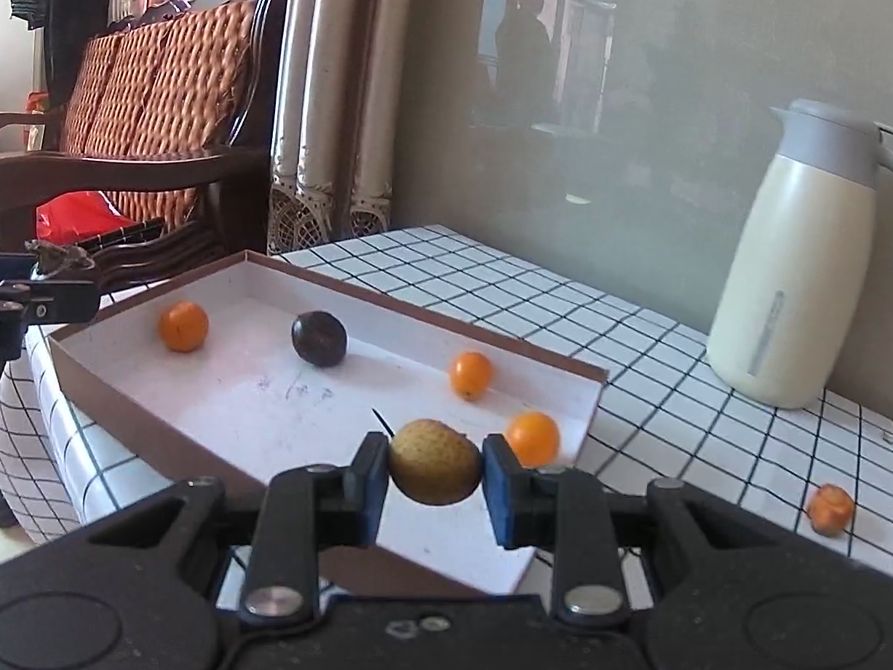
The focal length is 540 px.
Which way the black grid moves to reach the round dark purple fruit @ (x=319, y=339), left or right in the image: left.
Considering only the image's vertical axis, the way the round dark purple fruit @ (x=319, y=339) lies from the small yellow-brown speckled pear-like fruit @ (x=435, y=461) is up.
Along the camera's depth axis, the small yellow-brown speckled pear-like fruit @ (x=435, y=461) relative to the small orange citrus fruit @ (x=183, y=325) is closer.
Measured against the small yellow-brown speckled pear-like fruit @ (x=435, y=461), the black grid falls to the right in the image.
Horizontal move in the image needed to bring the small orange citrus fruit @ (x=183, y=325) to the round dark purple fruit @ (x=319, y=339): right.
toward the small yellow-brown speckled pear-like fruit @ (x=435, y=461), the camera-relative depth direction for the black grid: closer
